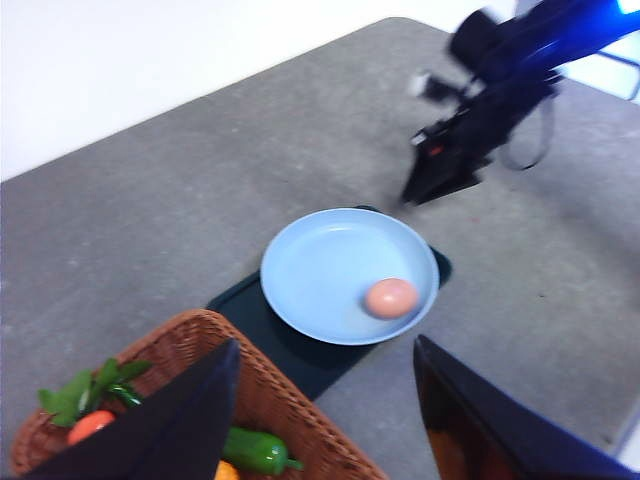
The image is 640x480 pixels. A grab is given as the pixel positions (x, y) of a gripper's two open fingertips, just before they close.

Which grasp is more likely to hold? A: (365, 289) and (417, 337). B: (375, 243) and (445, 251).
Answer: A

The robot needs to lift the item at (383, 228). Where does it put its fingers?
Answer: [[361, 294], [439, 310]]

